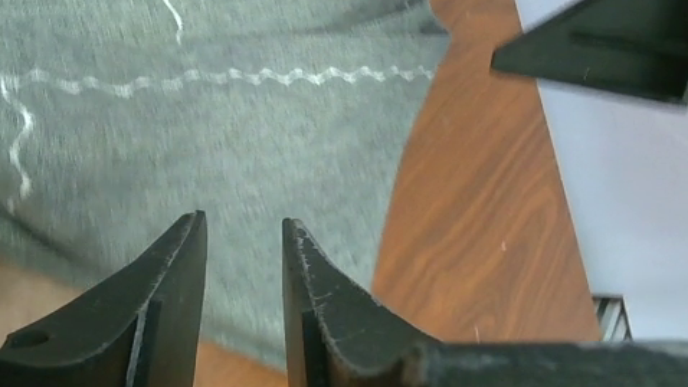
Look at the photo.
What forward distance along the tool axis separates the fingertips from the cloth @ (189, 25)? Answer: 4.7 inches
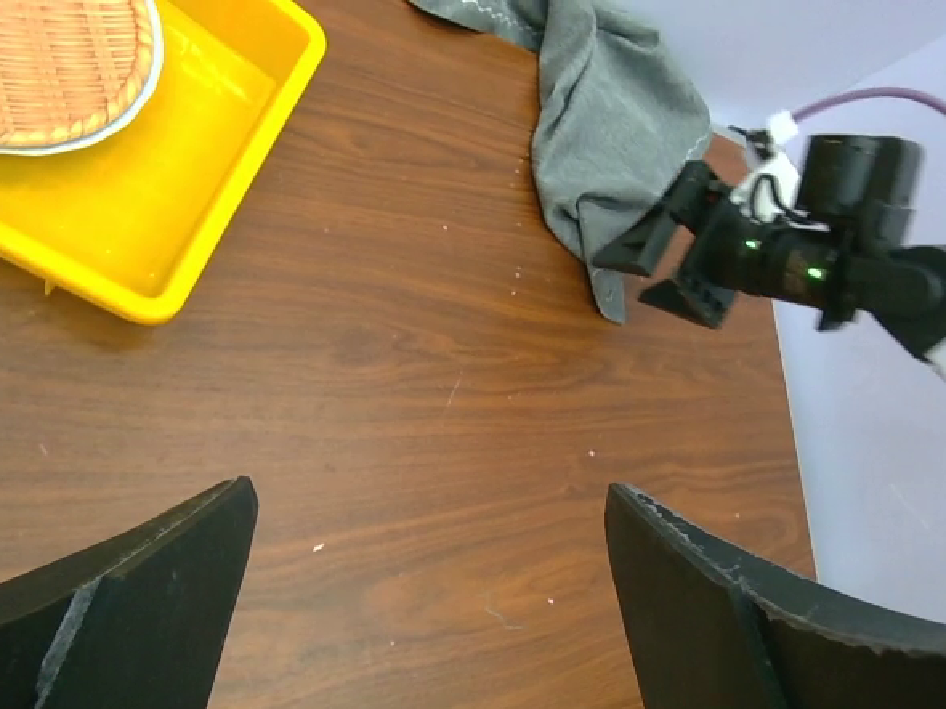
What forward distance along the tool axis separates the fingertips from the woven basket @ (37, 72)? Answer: 11.2 inches
